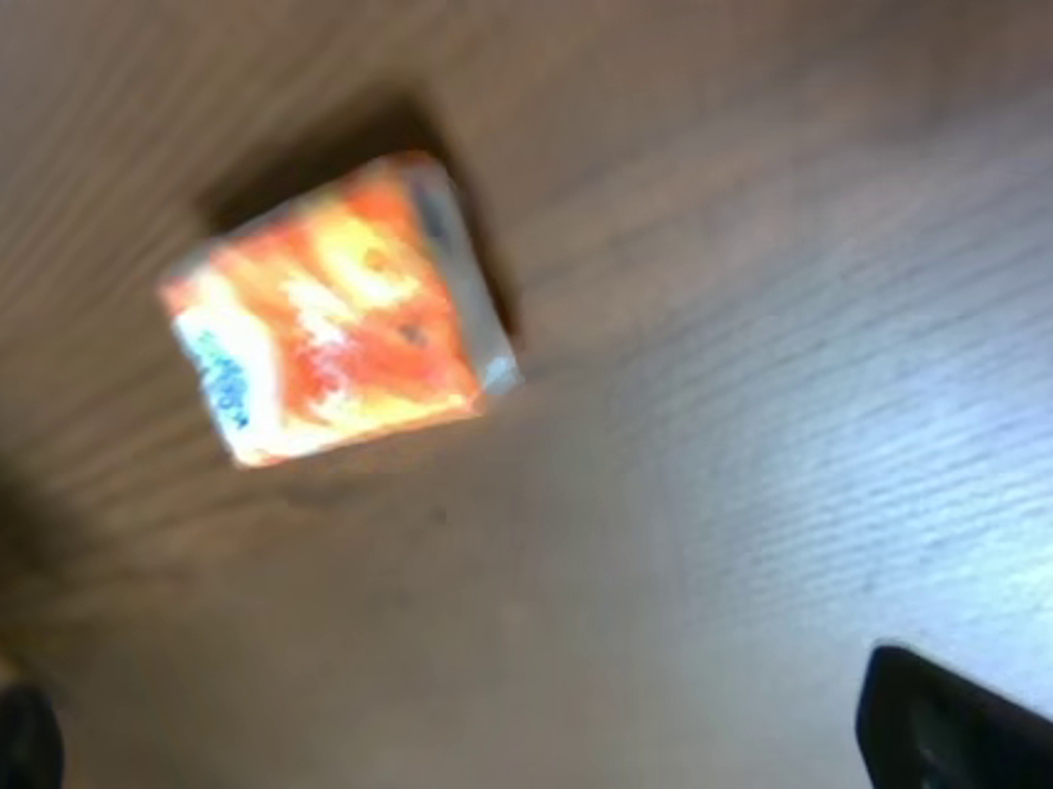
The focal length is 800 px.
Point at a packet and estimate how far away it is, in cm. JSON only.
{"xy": [341, 306], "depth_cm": 16.6}
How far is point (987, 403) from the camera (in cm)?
15.0
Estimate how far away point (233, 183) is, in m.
0.199
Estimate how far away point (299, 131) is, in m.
0.184
